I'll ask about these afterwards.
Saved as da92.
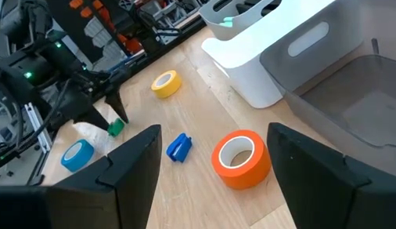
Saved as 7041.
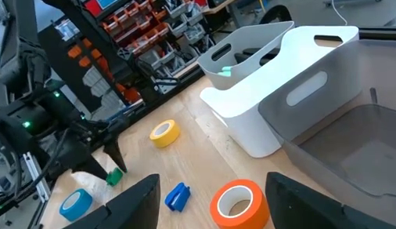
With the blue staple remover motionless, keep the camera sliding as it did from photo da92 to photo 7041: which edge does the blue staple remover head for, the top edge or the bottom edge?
The bottom edge

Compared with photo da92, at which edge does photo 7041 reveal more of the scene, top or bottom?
Top

